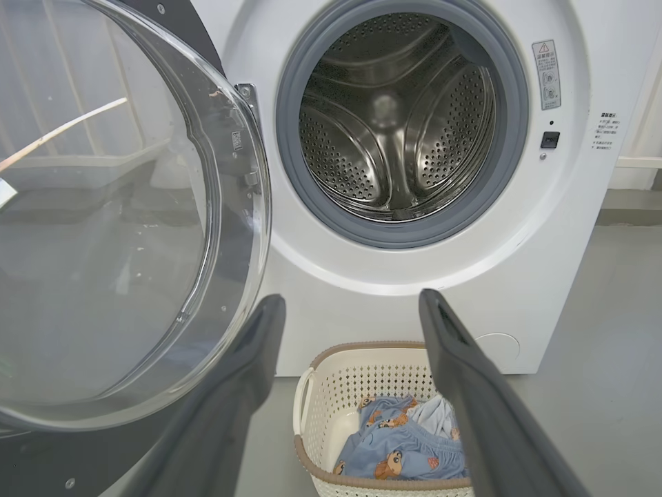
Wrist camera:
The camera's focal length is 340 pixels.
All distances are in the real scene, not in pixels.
Going straight from the spot at pixel [383, 382] to the spot at pixel [466, 275] covers 22.5 cm.
Going straight from the spot at pixel [620, 19] to the spot at pixel [456, 126] covers 34.9 cm.
Going straight from the spot at pixel [599, 434] to the spot at pixel [509, 134] covers 50.0 cm.
Measured from the camera, the spot at pixel [509, 134] is 40.6 cm away.
